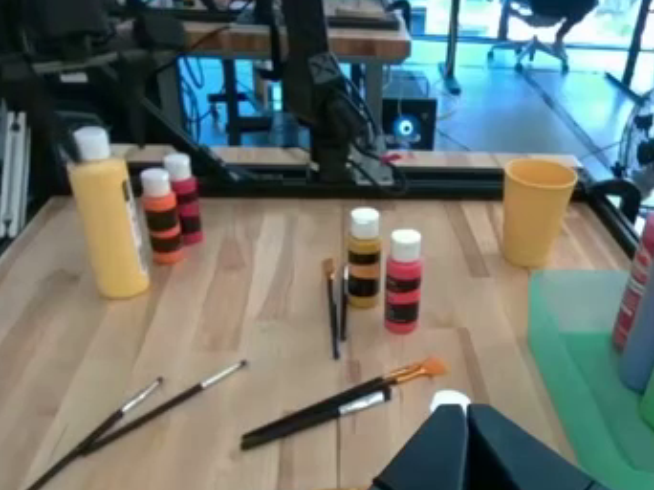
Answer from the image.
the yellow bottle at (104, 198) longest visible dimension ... 16 cm.
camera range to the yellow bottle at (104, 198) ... 56 cm.
